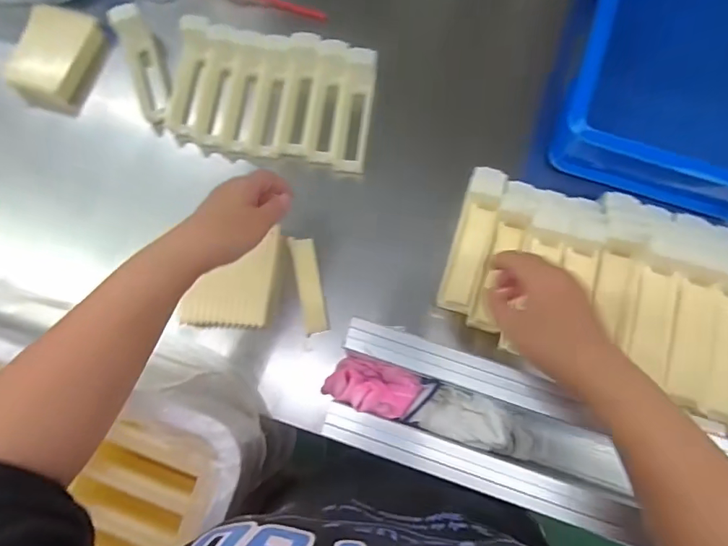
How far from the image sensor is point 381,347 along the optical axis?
1.326 feet

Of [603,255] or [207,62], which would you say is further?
[207,62]

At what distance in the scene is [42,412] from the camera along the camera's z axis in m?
0.29

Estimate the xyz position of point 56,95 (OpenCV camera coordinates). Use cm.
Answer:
(-39.0, -22.5, 59.4)

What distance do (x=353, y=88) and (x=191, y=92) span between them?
8.27 inches

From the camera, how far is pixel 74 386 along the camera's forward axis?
0.30 m

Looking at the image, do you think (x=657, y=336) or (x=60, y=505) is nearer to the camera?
(x=60, y=505)

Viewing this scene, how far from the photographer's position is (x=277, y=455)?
0.59m

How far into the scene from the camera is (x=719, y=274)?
452mm

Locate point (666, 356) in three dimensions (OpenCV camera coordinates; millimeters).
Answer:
(279, 77, 431)

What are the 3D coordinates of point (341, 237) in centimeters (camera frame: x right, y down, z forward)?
(-3.6, -5.6, 74.7)

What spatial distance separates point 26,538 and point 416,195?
2.173 ft

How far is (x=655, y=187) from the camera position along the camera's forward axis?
0.56 metres

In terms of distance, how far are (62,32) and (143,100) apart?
0.16m

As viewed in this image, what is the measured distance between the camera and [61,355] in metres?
0.30

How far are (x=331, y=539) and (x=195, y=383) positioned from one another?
216 mm

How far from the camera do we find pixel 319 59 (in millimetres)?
582

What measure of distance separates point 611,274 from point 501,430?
205mm

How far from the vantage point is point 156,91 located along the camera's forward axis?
2.036ft

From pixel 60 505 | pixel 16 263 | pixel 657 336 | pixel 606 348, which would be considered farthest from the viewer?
pixel 16 263

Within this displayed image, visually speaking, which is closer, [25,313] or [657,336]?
[657,336]

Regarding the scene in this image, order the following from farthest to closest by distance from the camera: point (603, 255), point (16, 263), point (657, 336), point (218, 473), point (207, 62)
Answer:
point (207, 62), point (16, 263), point (603, 255), point (657, 336), point (218, 473)

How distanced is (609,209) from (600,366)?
24.5 centimetres
